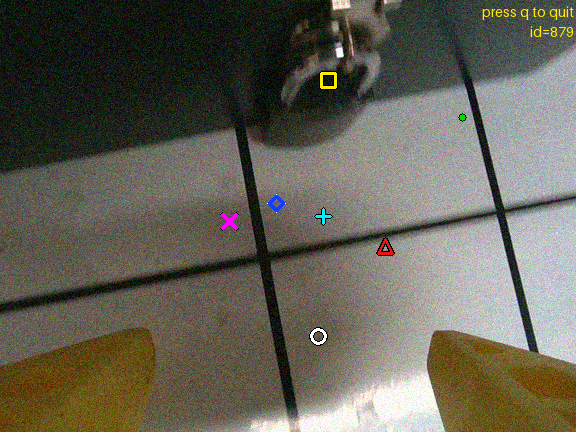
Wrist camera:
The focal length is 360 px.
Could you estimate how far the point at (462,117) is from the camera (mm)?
149
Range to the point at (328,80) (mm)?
95
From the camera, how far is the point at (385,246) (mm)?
138
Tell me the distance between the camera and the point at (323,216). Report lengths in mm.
135
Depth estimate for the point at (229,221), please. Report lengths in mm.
130
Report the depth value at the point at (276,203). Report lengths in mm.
133
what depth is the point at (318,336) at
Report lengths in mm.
130
